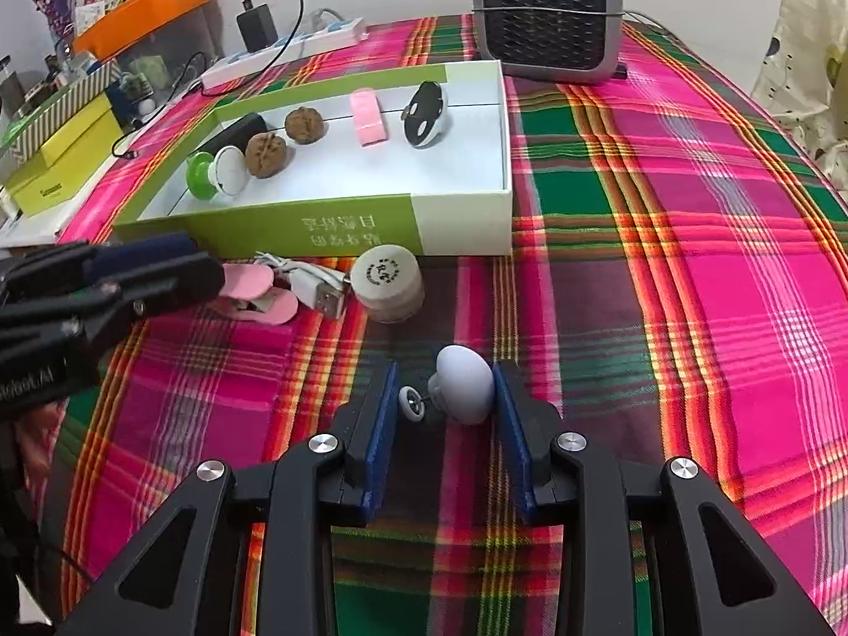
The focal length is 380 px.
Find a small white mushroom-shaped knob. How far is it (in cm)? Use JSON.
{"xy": [464, 383], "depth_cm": 10.6}
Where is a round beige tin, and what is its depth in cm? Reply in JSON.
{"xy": [387, 282], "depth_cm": 13.9}
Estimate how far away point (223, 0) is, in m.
0.484
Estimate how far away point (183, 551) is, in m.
0.045
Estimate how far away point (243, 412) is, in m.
0.129
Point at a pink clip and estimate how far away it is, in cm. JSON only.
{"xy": [260, 294], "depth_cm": 14.3}
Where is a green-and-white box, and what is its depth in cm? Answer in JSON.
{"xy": [464, 226], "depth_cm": 14.9}
